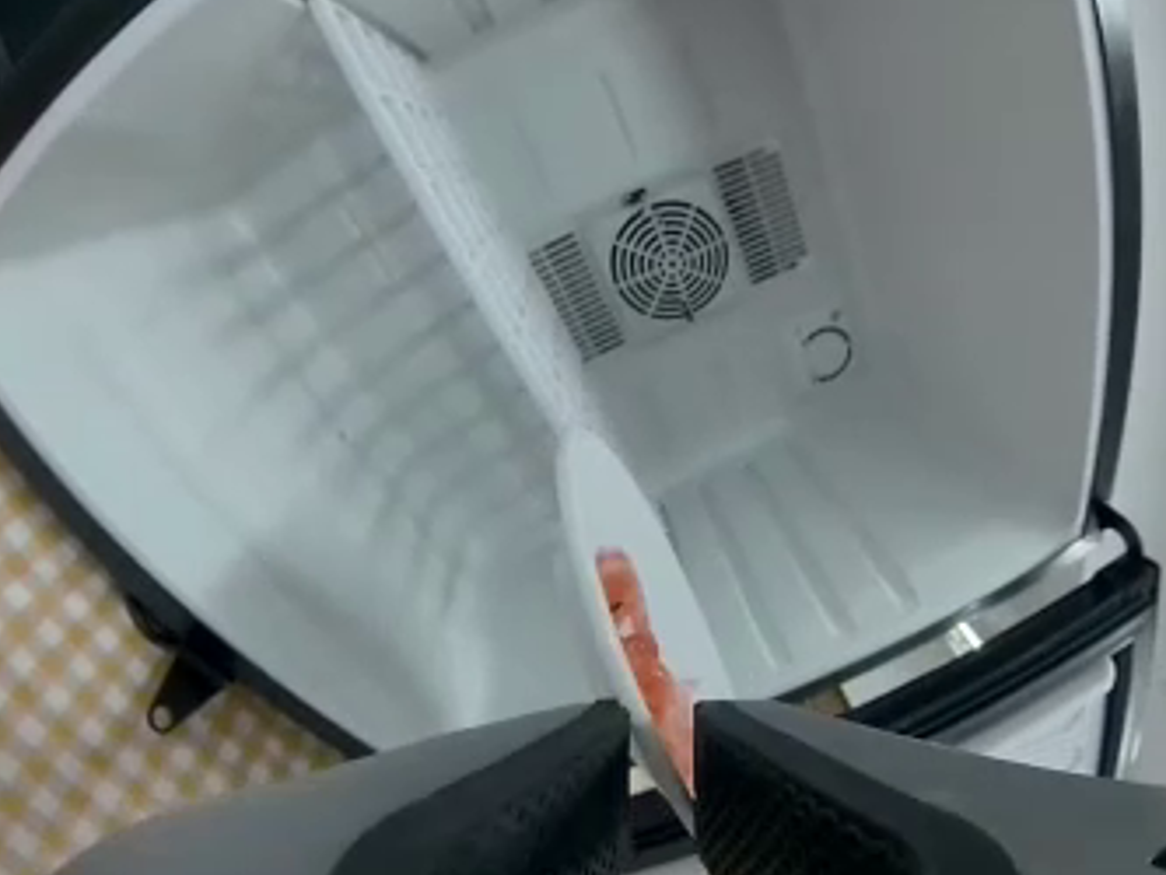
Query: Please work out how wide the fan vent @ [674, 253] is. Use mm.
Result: 78 millimeters
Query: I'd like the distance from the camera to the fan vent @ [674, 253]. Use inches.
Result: 13.3 inches
